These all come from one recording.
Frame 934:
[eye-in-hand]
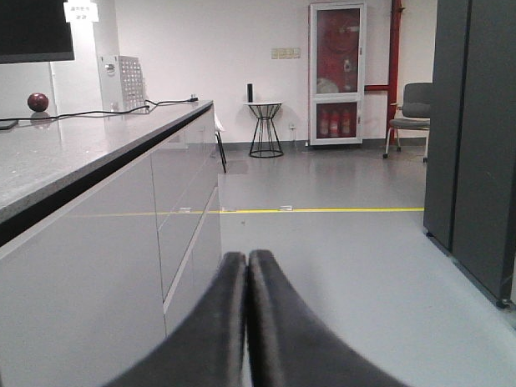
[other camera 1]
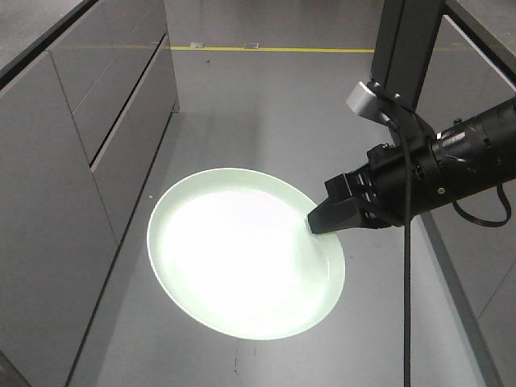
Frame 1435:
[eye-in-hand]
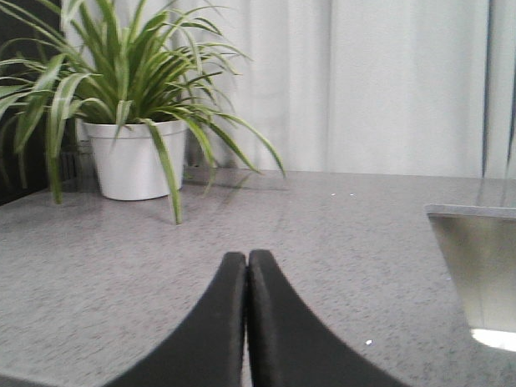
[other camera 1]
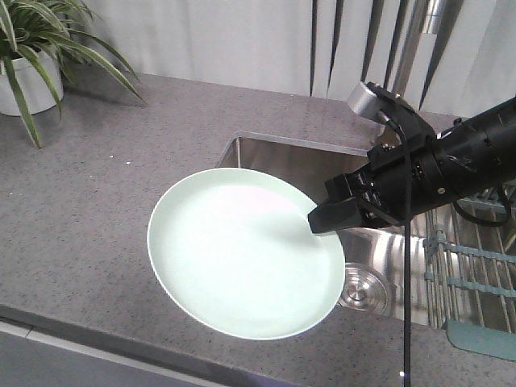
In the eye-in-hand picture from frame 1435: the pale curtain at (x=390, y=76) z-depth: 0.76 m
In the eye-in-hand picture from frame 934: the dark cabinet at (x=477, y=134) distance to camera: 1.95 m
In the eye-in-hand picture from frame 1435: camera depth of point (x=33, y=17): 0.74 m
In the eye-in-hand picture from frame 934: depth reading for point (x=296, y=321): 0.08 m
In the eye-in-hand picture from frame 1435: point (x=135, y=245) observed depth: 0.50 m
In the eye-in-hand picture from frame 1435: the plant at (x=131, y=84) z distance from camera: 0.62 m
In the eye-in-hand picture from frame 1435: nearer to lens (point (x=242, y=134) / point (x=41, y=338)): point (x=41, y=338)
